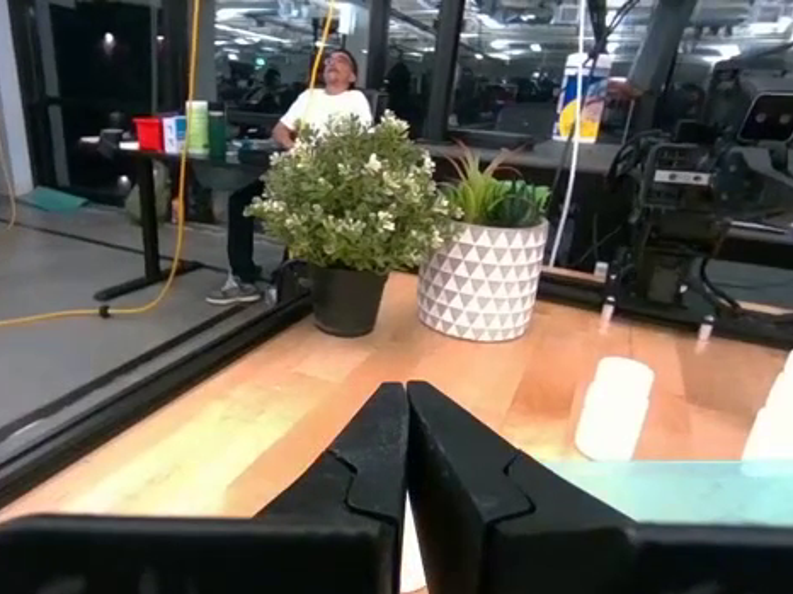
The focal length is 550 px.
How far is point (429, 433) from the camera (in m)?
0.083
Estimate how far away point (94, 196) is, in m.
4.304
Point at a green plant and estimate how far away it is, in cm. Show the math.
Location: (359, 213)
Endpoints: (297, 141), (422, 259)
Size in pixels = √((422 − 297)² + (259 − 141)²) = 172 px
Actual size ≈ 15.6 cm
Distance from the camera = focal length × actual size ÷ size in pixels = 550 × 15.6 ÷ 172 = 49.9 cm
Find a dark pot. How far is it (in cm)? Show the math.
Location: (348, 290)
Endpoints: (313, 299), (377, 307)
Size in pixels = √((377 − 313)² + (307 − 299)²) = 64 px
Actual size ≈ 6.5 cm
Distance from the camera = focal length × actual size ÷ size in pixels = 550 × 6.5 ÷ 64 = 55.9 cm
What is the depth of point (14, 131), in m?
4.092
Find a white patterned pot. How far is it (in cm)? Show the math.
Location: (480, 273)
Endpoints: (467, 339), (488, 227)
Size in pixels = √((488 − 467)² + (339 − 227)²) = 114 px
Actual size ≈ 11.9 cm
Distance from the camera = focal length × actual size ÷ size in pixels = 550 × 11.9 ÷ 114 = 57.4 cm
